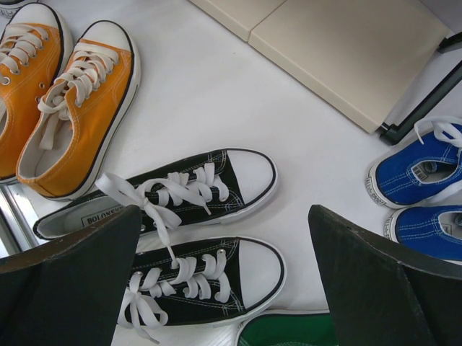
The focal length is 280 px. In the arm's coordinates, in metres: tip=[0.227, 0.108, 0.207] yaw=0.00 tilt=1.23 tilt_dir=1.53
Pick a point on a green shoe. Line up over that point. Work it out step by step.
Green shoe: pixel (276, 327)
Going straight down, the gripper lands at: (206, 246)
Gap right in the picture ~ 0.071 m
Gap up in the picture ~ -0.077 m
Picture right, in the arm's axes = (cos(yaw), sin(yaw)) = (cos(0.00), sin(0.00)) = (1.000, 0.000)
Picture up, in the arm's axes = (-sin(yaw), cos(yaw)) = (0.000, 1.000)
Move = gap right * picture right + gap up * picture up = 0.071 * (1.000, 0.000) + (-0.077) * (0.000, 1.000) = (0.071, -0.077) m
Target = tip + move = (0.227, 0.108) + (0.071, -0.077) = (0.298, 0.031) m
Distance to move = sqrt(0.071**2 + (-0.077)**2) = 0.105 m
Lined up already (within 0.02 m)? 0.105 >= 0.02, so no
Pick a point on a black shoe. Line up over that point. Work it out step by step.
Black shoe: pixel (238, 176)
Going straight down, the gripper lands at: (206, 246)
Gap right in the picture ~ 0.032 m
Gap up in the picture ~ 0.076 m
Picture right, in the arm's axes = (cos(yaw), sin(yaw)) = (cos(0.00), sin(0.00)) = (1.000, 0.000)
Picture up, in the arm's axes = (-sin(yaw), cos(yaw)) = (0.000, 1.000)
Move = gap right * picture right + gap up * picture up = 0.032 * (1.000, 0.000) + 0.076 * (0.000, 1.000) = (0.032, 0.076) m
Target = tip + move = (0.227, 0.108) + (0.032, 0.076) = (0.259, 0.184) m
Distance to move = sqrt(0.032**2 + 0.076**2) = 0.082 m
Lined up already (within 0.02 m)? 0.082 >= 0.02, so no
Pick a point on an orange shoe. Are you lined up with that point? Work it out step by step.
Orange shoe: pixel (84, 107)
Going straight down, the gripper lands at: (206, 246)
Gap right in the picture ~ -0.142 m
Gap up in the picture ~ 0.146 m
Picture right, in the arm's axes = (cos(yaw), sin(yaw)) = (cos(0.00), sin(0.00)) = (1.000, 0.000)
Picture up, in the arm's axes = (-sin(yaw), cos(yaw)) = (0.000, 1.000)
Move = gap right * picture right + gap up * picture up = -0.142 * (1.000, 0.000) + 0.146 * (0.000, 1.000) = (-0.142, 0.146) m
Target = tip + move = (0.227, 0.108) + (-0.142, 0.146) = (0.085, 0.254) m
Distance to move = sqrt((-0.142)**2 + 0.146**2) = 0.204 m
Lined up (within 0.02 m)? 0.204 >= 0.02, so no
